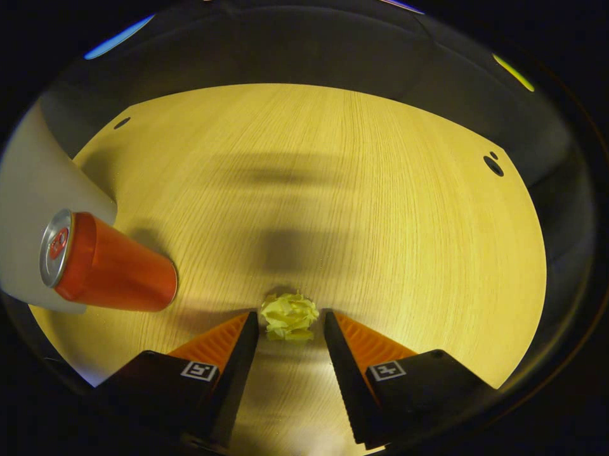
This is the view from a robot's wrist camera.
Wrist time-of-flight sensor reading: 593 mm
Operator: Which sits closer to the camera, point x=139, y=197 or the crumpled paper at pixel x=289, y=315, in this frame?
Robot: The crumpled paper at pixel x=289, y=315.
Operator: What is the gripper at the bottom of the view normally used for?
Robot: Grasping and holding objects.
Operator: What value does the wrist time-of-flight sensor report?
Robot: The wrist time-of-flight sensor reports 593 mm.
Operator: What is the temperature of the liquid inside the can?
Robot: The photo cannot show the temperature of the can's contents.
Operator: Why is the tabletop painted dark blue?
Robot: The tabletop is not dark blue; it is a light, yellowish wood-grain surface.
